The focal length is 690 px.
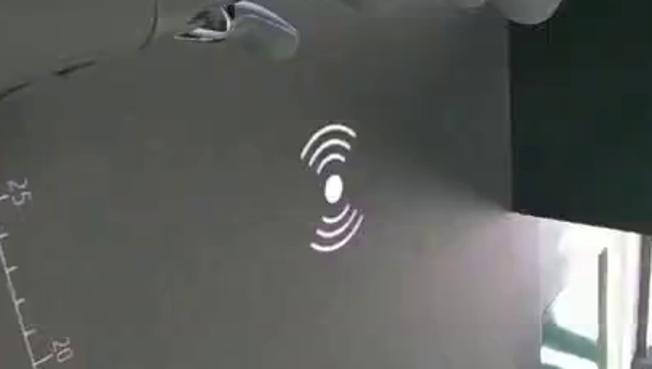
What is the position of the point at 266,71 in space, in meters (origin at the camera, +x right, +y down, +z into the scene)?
(-0.022, -0.042, 0.257)

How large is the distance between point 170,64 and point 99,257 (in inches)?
2.49

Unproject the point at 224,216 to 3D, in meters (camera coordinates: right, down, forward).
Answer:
(-0.035, 0.011, 0.248)

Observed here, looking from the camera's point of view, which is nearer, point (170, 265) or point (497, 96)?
point (170, 265)

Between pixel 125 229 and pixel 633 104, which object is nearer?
pixel 125 229

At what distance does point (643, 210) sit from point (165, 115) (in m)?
0.268

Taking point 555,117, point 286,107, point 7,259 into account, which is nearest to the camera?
point 7,259

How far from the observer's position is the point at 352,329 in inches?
12.60

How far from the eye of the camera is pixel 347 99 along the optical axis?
29.6 cm

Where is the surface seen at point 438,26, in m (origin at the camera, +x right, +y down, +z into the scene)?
(0.058, -0.081, 0.345)

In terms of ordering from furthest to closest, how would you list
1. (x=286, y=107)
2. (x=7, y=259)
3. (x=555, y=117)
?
(x=555, y=117)
(x=286, y=107)
(x=7, y=259)

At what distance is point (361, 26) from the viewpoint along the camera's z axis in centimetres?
29.9

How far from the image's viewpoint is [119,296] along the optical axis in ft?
0.710

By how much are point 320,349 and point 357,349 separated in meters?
0.029

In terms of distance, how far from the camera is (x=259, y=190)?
26.1 cm

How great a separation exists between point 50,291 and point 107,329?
2.4 cm

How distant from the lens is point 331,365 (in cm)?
31.1

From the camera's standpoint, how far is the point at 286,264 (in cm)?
27.9

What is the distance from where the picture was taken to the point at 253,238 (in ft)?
0.856

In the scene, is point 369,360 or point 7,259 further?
point 369,360

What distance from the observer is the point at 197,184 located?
236 mm

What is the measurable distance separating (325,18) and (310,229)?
0.087m

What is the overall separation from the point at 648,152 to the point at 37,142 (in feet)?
0.975
